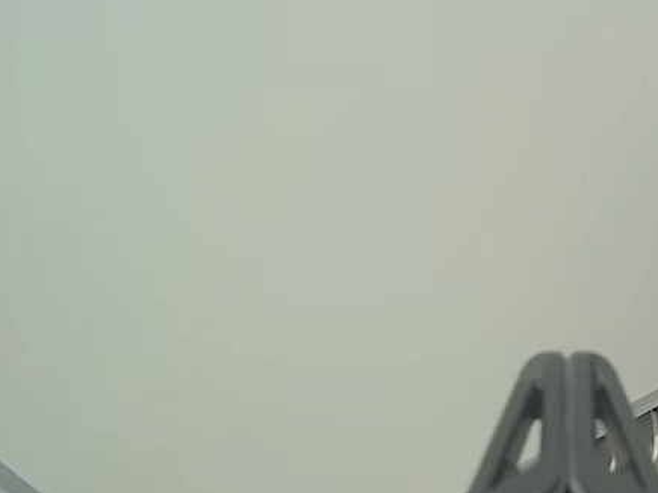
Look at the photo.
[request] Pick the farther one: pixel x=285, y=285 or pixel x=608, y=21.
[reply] pixel x=285, y=285
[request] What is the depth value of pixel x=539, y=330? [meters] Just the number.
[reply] 0.721
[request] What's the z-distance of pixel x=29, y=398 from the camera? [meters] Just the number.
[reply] 0.871
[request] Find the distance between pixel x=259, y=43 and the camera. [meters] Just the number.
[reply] 0.672
